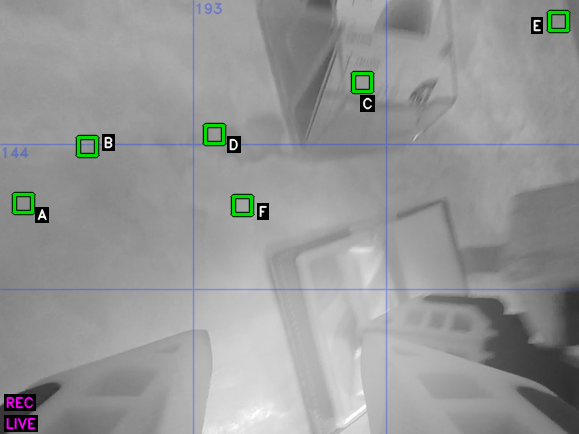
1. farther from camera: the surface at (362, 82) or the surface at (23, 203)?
The surface at (362, 82).
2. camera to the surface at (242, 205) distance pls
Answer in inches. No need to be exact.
7 inches.
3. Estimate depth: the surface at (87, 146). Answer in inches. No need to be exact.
6 inches.
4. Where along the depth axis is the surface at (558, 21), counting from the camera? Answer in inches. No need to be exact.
20 inches.
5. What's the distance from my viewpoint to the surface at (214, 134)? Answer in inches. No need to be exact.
7 inches.
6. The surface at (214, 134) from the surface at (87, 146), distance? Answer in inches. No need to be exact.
2 inches.
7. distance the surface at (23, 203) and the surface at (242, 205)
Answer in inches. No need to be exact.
4 inches.
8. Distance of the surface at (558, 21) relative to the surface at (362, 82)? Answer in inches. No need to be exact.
20 inches.
